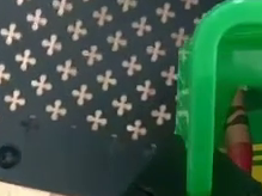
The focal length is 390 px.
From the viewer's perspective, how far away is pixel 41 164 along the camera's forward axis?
5.92 inches

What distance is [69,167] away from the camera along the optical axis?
5.95 inches

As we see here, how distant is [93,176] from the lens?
15.2 cm

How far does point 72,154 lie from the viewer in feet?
0.496

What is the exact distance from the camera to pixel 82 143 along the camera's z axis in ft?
0.497

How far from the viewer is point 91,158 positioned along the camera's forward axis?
0.498 feet

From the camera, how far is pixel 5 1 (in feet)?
0.489

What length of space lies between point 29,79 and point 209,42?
0.313ft

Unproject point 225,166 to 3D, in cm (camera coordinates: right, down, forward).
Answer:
(2.0, 1.5, 8.2)

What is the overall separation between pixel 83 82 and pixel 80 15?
0.026 m

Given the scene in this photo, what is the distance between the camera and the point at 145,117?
15.4 cm

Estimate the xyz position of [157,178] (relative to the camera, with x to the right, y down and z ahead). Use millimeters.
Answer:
(5, 16, 77)
